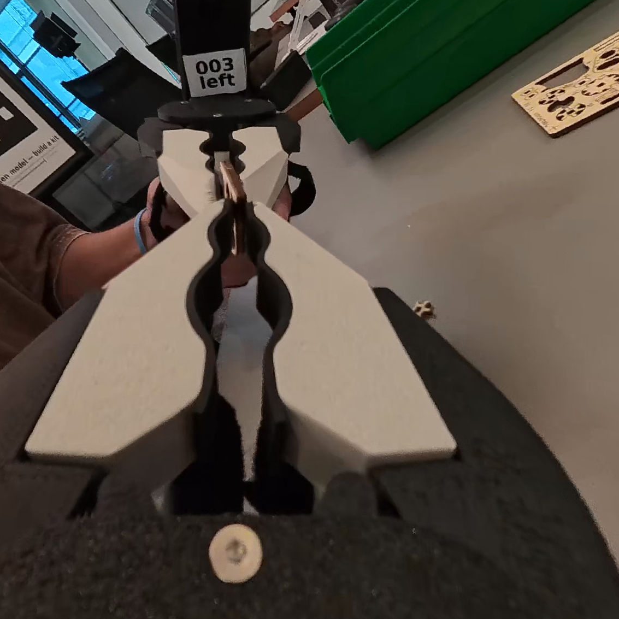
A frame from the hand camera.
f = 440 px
* **the point at (383,308)/the point at (294,526) closer to camera:** the point at (294,526)
* **measured depth of the point at (351,241):** 381 mm
* **farther from lens, the point at (608,480) or the point at (149,276):** the point at (608,480)
* **farther object (the point at (618,6) | the point at (335,312)):** the point at (618,6)
